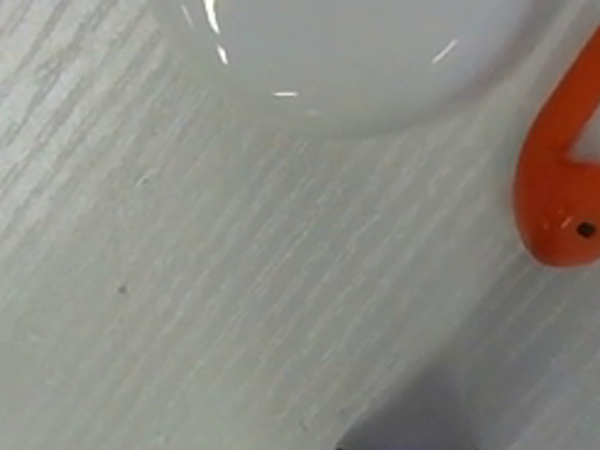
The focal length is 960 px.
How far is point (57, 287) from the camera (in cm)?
14.0
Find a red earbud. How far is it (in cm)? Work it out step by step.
Location: (571, 204)
Endpoints: (568, 266), (580, 53)
Apparent size = √((580 - 568)² + (266 - 53)²) = 213 px
Actual size ≈ 2.8 cm
Depth = focal length × actual size / apparent size = 960 × 2.8 / 213 = 12.6 cm
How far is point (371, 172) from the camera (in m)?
0.13
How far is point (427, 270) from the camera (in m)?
0.14
